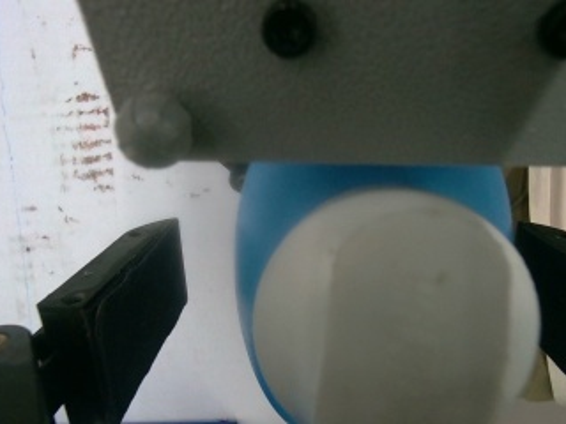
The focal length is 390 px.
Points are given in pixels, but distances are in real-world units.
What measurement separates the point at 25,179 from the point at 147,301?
0.27 metres

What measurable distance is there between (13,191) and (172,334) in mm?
160

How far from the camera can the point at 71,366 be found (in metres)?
0.07

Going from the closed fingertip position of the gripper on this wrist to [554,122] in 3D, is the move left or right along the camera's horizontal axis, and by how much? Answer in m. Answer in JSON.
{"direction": "right", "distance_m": 0.020}

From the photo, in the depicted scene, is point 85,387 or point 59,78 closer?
point 85,387

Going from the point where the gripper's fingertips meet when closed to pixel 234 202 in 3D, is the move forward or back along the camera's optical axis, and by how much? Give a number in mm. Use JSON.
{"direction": "forward", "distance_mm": 174}

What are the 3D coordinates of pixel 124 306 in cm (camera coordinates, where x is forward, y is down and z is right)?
(7.3, 1.8, -2.9)

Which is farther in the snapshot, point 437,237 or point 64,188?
point 64,188

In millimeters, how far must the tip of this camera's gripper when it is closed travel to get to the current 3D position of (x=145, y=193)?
214

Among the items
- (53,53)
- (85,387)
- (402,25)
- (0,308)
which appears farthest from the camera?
(0,308)

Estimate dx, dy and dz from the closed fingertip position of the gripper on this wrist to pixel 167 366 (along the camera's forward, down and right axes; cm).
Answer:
(19.5, 11.5, -10.7)

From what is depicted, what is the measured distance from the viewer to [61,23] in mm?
279

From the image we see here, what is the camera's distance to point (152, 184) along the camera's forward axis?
289mm

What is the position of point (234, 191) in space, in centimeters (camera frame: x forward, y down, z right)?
(28.5, -1.5, -3.5)

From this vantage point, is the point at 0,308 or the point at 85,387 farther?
the point at 0,308

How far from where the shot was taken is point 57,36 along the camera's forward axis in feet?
0.92

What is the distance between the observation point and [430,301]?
52 millimetres

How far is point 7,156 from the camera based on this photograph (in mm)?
294

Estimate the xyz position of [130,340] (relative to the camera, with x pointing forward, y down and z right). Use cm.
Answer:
(7.5, 2.5, -2.9)

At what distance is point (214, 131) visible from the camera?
5.6cm

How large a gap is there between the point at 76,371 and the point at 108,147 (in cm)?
25.1

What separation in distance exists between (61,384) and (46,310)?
0.01 meters

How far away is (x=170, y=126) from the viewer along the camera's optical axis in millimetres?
49

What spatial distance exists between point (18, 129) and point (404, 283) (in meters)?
0.33

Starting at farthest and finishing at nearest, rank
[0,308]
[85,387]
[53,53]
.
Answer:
[0,308], [53,53], [85,387]

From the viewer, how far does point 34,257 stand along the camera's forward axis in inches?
11.95

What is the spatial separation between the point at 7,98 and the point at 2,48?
34mm
